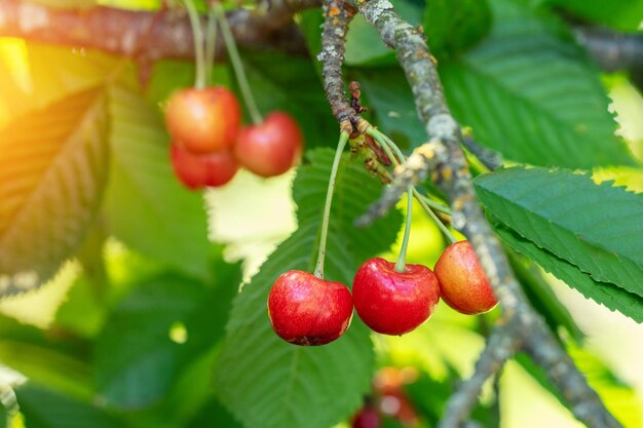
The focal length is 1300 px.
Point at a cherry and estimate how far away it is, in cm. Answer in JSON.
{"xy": [308, 308], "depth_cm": 32.5}
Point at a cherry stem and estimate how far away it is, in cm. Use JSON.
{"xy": [328, 205], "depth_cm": 33.3}
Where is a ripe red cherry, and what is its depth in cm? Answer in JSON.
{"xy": [394, 296], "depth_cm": 32.2}
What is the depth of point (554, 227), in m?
0.348
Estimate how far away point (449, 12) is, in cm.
47.1
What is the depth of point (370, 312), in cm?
32.7
